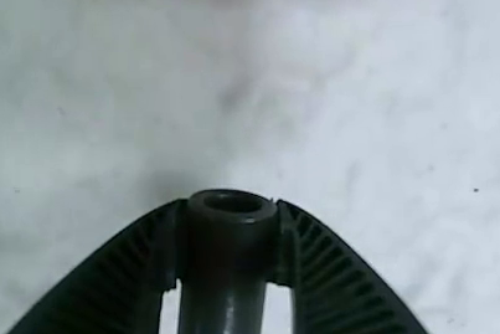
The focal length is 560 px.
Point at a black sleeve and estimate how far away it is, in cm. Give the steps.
Pixel: (223, 314)
Edge pixels: (180, 279), (266, 283)
Span in the image = sqrt((266 - 180)^2 + (283 - 279)^2) = 86 px
Physical span: about 1.9 cm
Distance from the camera = focal length * physical span / span in the image = 560 * 1.9 / 86 = 12.4 cm
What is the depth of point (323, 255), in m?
0.111
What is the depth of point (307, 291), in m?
0.101
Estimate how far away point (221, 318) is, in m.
0.120
